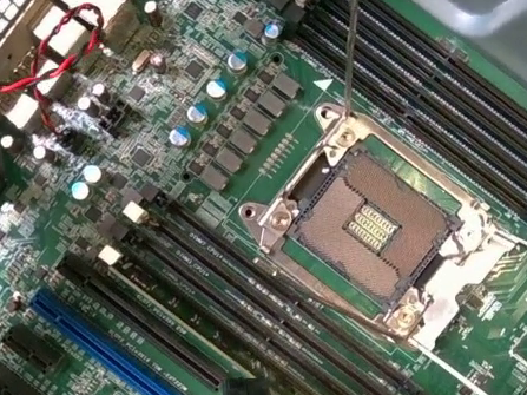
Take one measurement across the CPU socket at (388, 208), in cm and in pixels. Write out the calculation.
True size ≈ 7.9 cm
Opposite edges: (319, 297), (427, 160)
Size in pixels = √((427 - 319)² + (297 - 160)²) = 174 px
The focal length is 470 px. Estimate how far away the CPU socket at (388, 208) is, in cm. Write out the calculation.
Depth = focal length · true size / size in pixels = 470 · 7.9 / 174 = 21.3 cm
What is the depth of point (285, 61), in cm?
21.0
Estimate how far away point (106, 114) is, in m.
0.20
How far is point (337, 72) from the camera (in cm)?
20.5
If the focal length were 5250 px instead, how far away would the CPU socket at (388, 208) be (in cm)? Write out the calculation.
Depth = focal length · true size / size in pixels = 5250 · 7.9 / 174 = 238.4 cm
